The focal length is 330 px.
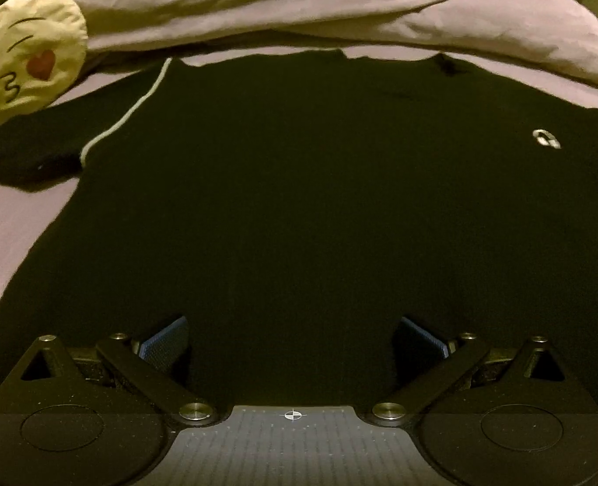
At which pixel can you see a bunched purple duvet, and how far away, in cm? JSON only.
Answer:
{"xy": [313, 5], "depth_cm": 41.2}

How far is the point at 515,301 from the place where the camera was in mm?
153

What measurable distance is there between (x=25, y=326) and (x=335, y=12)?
1.732ft

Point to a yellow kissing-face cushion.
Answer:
(22, 64)

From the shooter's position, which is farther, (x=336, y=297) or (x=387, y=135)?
(x=387, y=135)

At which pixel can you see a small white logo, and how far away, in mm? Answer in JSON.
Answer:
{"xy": [547, 140], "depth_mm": 260}

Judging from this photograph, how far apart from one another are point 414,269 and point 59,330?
20.6cm

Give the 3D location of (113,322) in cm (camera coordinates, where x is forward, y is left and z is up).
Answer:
(15.6, 10.0, -4.3)

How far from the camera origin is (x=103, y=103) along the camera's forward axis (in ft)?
1.10

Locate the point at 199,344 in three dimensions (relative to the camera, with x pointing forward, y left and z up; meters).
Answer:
(0.149, 0.048, -0.049)

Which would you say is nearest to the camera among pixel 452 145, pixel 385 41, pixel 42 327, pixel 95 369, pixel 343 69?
pixel 95 369

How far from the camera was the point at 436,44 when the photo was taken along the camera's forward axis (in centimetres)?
42.6

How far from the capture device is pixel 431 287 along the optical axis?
16.4 centimetres

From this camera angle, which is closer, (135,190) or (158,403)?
(158,403)

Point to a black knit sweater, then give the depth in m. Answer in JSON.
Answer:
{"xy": [313, 211], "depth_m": 0.203}

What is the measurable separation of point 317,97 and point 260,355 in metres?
0.25

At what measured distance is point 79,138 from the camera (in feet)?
0.94

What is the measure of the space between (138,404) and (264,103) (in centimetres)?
29.2

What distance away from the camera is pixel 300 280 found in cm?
17.0

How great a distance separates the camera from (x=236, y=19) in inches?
16.71

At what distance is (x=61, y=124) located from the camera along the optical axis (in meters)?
0.33
